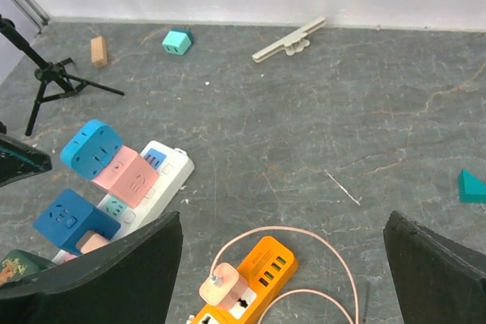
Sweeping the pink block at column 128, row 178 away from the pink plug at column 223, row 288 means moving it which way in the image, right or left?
left
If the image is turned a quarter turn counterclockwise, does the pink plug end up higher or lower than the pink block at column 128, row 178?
higher
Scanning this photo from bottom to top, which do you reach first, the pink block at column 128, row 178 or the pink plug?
the pink plug
